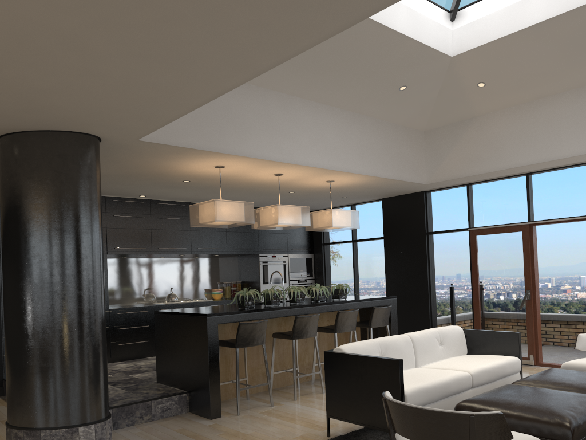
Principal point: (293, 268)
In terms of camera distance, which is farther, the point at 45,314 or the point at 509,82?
the point at 509,82

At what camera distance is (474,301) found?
778cm

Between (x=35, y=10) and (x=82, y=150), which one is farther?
(x=82, y=150)

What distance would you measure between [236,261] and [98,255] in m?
5.51

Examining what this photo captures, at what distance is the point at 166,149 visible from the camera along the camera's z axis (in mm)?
5091

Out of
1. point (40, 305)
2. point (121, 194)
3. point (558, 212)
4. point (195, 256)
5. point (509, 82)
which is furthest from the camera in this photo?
point (195, 256)

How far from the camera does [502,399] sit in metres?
3.60

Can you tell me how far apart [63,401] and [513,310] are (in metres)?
6.01

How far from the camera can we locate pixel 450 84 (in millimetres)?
6517

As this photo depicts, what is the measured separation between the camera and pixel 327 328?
20.9 ft

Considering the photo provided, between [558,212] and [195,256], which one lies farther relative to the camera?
[195,256]

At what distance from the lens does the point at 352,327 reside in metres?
6.45

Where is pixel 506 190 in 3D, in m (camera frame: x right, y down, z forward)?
(3.15, -1.15, 7.47)

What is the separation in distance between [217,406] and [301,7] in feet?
12.7

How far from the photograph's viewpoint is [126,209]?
7809mm

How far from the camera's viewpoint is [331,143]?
641 centimetres

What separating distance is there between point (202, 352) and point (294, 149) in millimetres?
2595

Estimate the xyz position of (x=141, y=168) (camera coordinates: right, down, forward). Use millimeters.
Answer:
(-1773, -1163, 5896)

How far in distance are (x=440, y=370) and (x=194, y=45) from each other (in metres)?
3.33

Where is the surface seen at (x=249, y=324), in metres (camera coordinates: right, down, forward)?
(-0.46, 0.59, 5.30)

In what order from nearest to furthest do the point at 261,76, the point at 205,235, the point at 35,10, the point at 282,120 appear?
the point at 35,10, the point at 261,76, the point at 282,120, the point at 205,235

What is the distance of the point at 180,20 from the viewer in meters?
2.57

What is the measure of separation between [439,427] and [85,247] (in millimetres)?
3257
